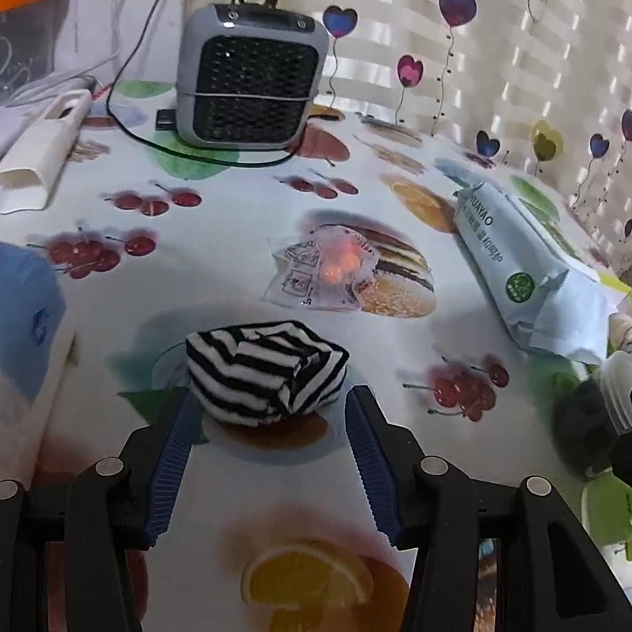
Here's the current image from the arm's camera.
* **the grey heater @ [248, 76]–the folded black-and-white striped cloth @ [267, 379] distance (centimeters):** 23.1
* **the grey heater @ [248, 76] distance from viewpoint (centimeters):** 24.9
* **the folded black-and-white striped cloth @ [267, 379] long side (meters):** 0.072
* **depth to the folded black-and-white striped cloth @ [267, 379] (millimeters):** 144
